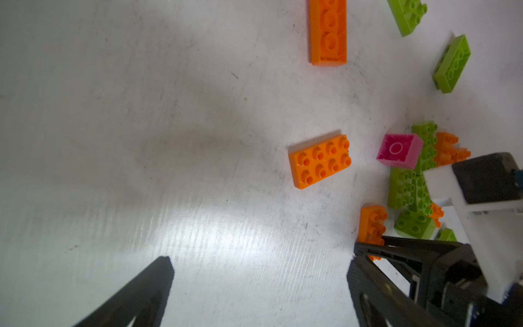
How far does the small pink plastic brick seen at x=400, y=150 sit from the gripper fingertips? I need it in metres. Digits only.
0.195
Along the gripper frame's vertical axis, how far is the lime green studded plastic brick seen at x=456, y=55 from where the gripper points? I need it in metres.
0.098 up
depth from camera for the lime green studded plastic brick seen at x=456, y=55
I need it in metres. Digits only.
0.238
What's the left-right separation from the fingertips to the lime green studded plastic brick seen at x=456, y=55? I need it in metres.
0.256 right
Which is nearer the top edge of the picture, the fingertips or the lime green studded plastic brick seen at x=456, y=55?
the lime green studded plastic brick seen at x=456, y=55
